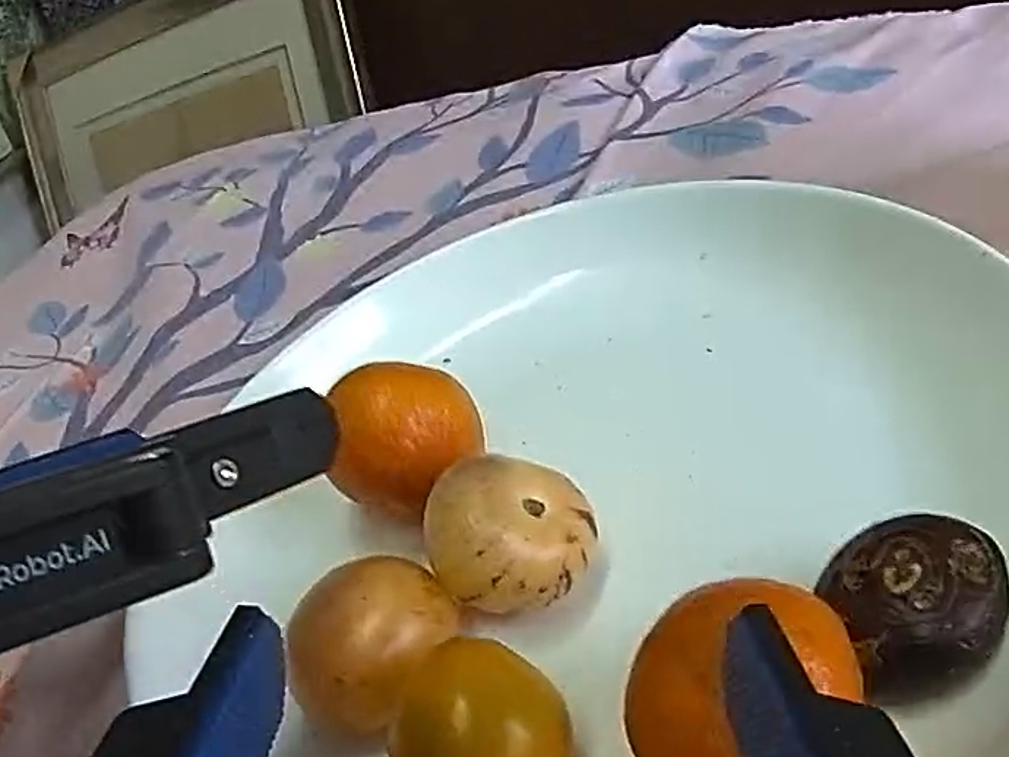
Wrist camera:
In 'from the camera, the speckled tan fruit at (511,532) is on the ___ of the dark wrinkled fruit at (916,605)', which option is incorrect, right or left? Right.
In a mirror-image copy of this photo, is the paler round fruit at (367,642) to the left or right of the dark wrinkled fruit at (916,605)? Right.
